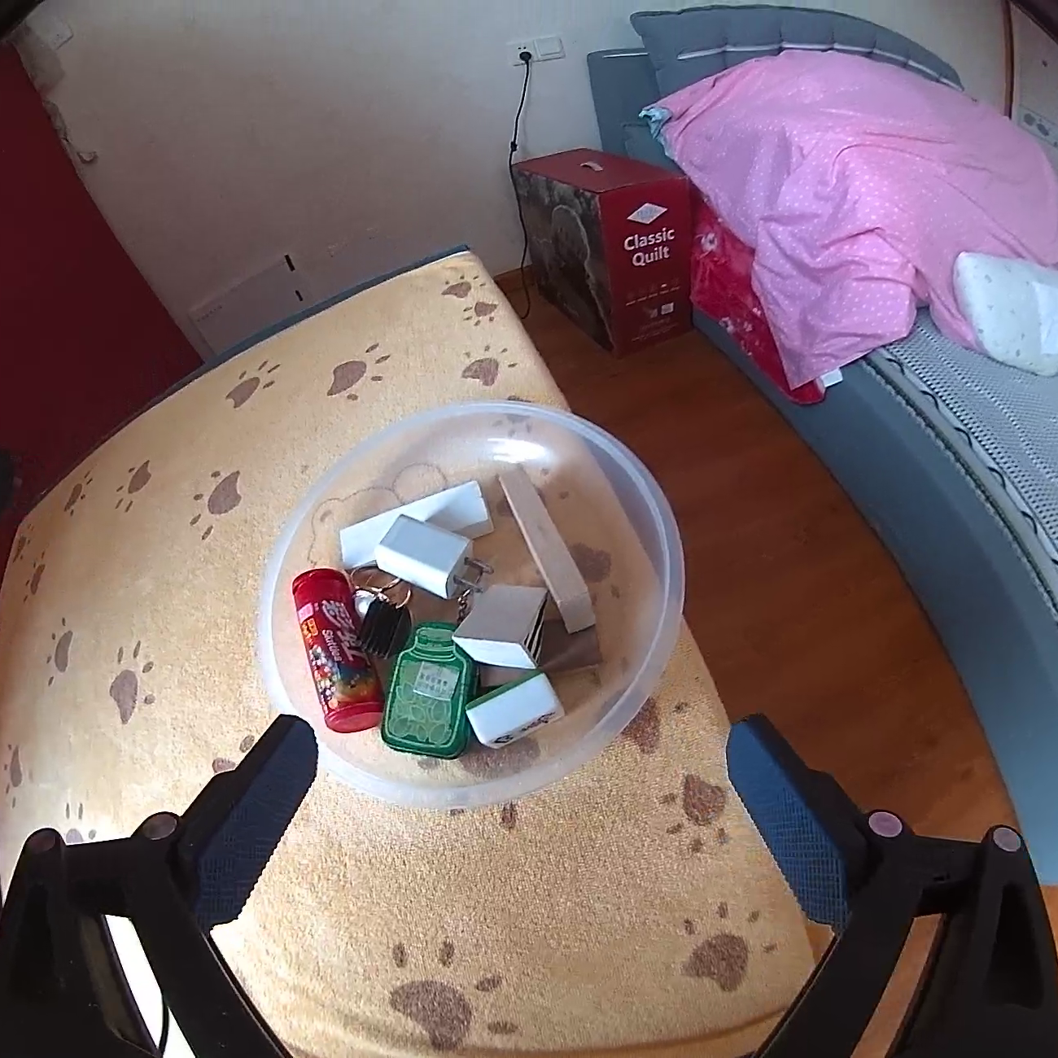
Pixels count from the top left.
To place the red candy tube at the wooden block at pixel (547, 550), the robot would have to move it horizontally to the right in the image.
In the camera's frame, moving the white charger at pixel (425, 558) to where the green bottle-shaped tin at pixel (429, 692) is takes 5 millimeters right, 64 millimeters down and 17 millimeters back.
